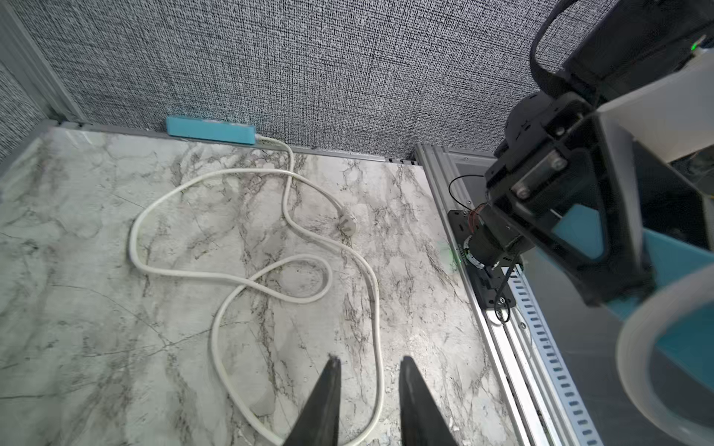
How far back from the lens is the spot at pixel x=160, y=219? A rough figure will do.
About 0.37 m.
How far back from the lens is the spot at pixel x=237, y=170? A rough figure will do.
About 0.43 m.
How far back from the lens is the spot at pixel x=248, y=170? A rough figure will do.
About 0.43 m.
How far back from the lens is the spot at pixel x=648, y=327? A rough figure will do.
About 0.08 m.
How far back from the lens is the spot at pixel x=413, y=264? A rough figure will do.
About 0.44 m.
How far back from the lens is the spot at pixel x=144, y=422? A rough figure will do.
About 0.25 m.
